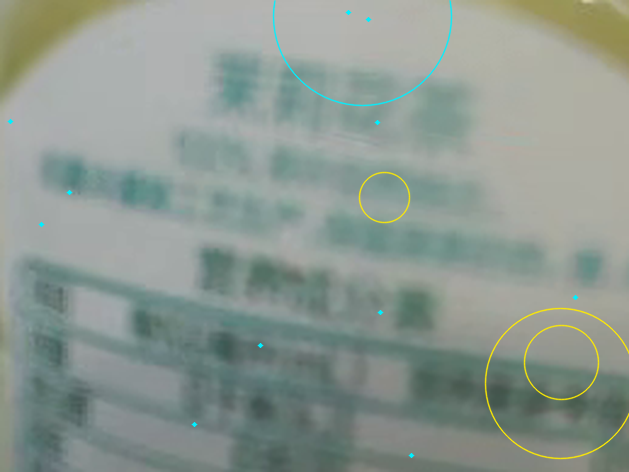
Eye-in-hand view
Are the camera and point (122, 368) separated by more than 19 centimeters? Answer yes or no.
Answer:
no
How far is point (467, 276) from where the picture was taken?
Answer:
7.0 centimeters
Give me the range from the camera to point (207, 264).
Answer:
7.4 centimeters
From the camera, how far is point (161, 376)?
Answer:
7.5 centimeters
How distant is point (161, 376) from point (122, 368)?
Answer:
0.3 centimeters
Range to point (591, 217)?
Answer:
6.8 centimeters
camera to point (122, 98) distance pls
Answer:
7.5 centimeters
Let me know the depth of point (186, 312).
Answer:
7.4 centimeters
